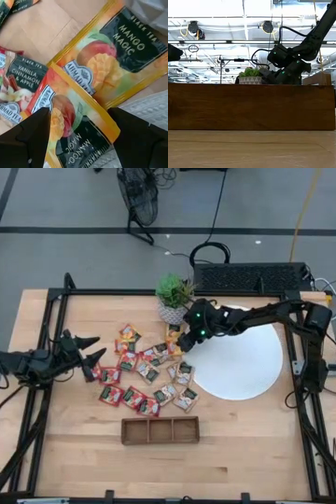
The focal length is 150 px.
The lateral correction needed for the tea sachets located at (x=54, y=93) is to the left.
